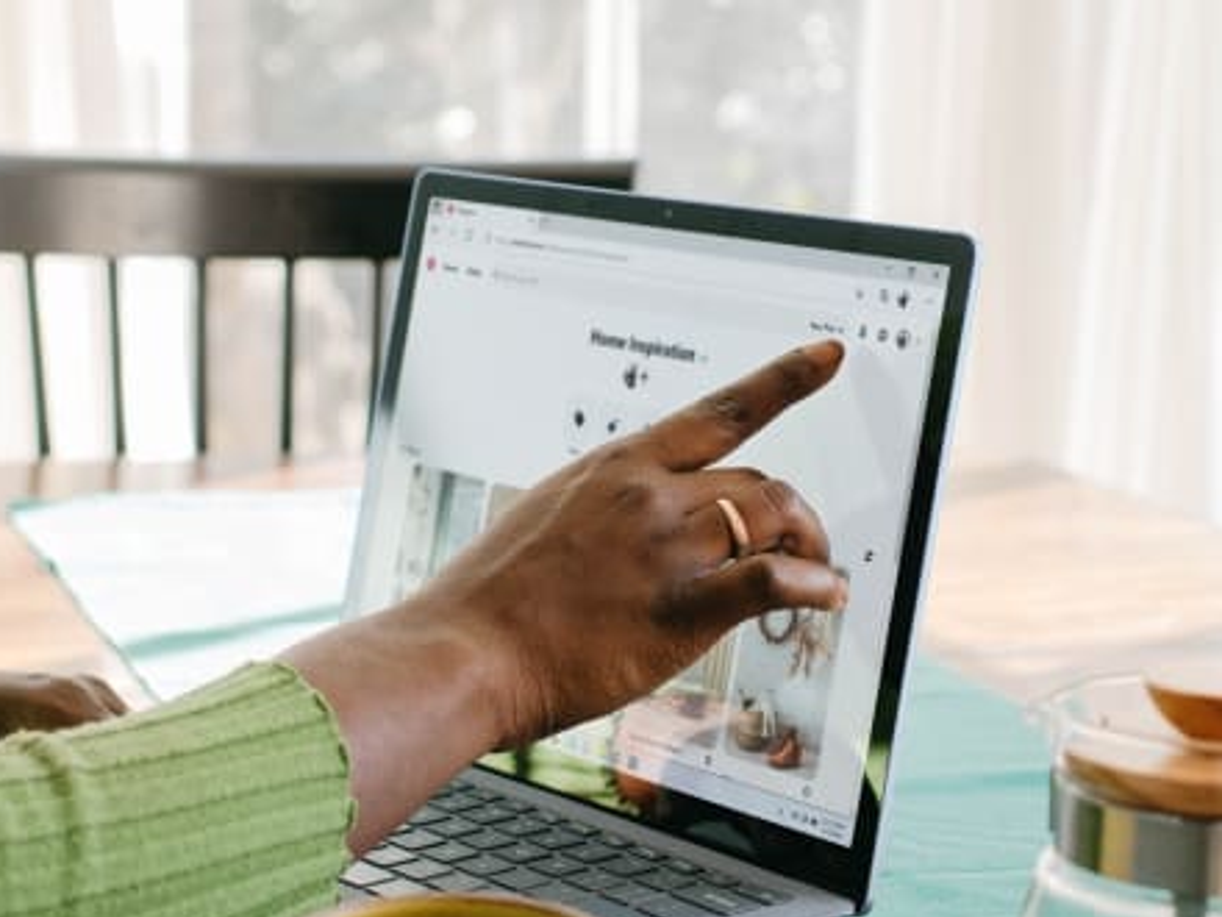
The laptop keyboard has a depth from the camera of 122.9 cm.
For the laptop versus the surface at <1092, 829>, the deeper object is the laptop.
The Euclidean distance from the laptop keyboard at pixel <548, 865> to the laptop at pixel <781, 687> measures 9.7 cm.
